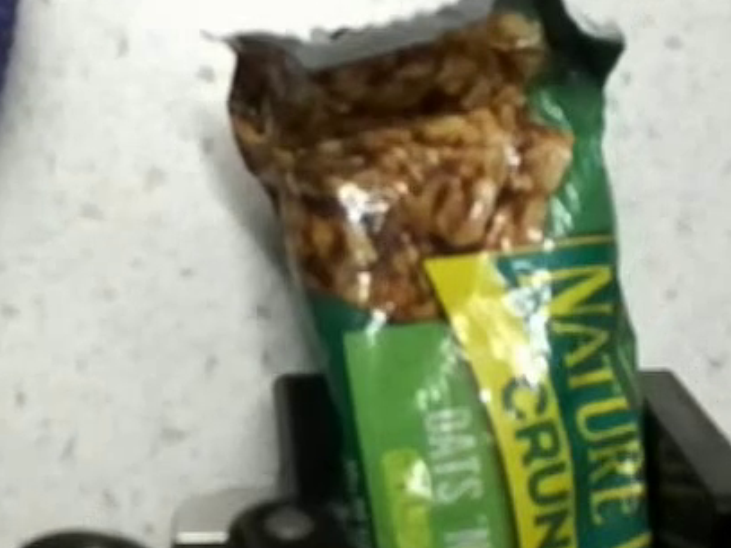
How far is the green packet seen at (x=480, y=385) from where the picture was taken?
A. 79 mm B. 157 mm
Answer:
B.
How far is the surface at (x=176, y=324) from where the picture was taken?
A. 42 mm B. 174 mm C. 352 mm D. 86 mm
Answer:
B.
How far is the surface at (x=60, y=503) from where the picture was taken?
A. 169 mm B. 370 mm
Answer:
A.
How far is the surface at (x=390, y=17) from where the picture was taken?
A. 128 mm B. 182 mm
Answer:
B.
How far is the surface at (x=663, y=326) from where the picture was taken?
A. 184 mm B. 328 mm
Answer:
A.
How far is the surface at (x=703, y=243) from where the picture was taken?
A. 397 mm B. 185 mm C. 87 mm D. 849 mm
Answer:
B.
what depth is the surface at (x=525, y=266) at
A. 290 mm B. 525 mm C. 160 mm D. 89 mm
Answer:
C.
